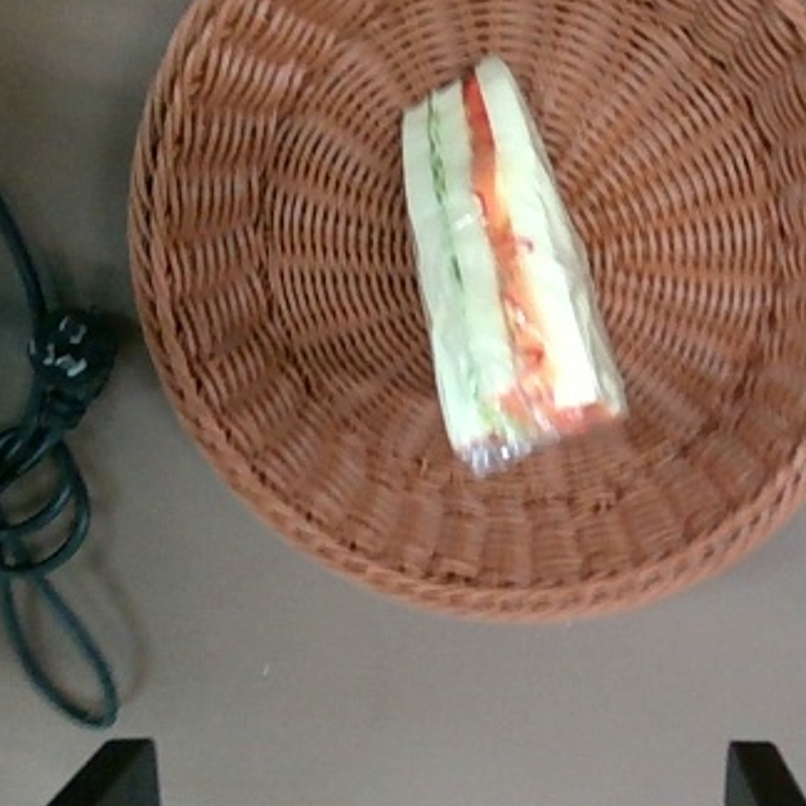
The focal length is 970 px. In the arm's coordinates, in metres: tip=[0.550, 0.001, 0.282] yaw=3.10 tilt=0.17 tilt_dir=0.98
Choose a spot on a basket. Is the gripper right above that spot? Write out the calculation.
Basket: at (695, 70)
Spot straight below the gripper: (524, 460)
Gap right in the image ≈ 0.058 m
Gap up in the image ≈ 0.123 m
Image right, in the arm's axes = (cos(yaw), sin(yaw)) = (cos(3.10), sin(3.10)) = (-0.999, 0.042)
Image up, in the arm's axes = (-sin(yaw), cos(yaw)) = (-0.042, -0.999)
Move = gap right × image right + gap up × image up = 0.058 × (-0.999, 0.042) + 0.123 × (-0.042, -0.999) = (-0.063, -0.120) m
Goal = tip + move = (0.550, 0.001) + (-0.063, -0.120) = (0.487, -0.119) m
Length of the move = √((-0.063)² + (-0.120)²) = 0.136 m
Lined up (within 0.02 m)? 0.136 ≥ 0.02, so no
